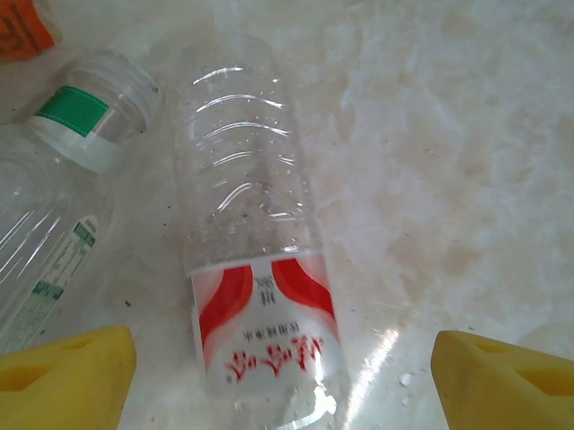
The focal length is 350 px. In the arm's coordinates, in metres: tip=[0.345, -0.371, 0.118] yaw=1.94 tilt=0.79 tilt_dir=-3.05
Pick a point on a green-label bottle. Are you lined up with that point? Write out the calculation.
Green-label bottle: pixel (85, 121)
Spot straight below the gripper: (256, 341)
Error right in the picture ≈ -0.074 m
Error up in the picture ≈ 0.089 m
Picture right, in the arm's axes = (cos(yaw), sin(yaw)) = (cos(1.94), sin(1.94)) = (-0.361, 0.933)
Picture up, in the arm's axes = (-sin(yaw), cos(yaw)) = (-0.933, -0.361)
Move = error right × picture right + error up × picture up = -0.074 × (-0.361, 0.933) + 0.089 × (-0.933, -0.361) = (-0.056, -0.101) m
Target = tip + move = (0.345, -0.371) + (-0.056, -0.101) = (0.289, -0.472) m
Distance to move = √((-0.056)² + (-0.101)²) = 0.115 m
Lined up (within 0.02 m)? 0.115 ≥ 0.02, so no
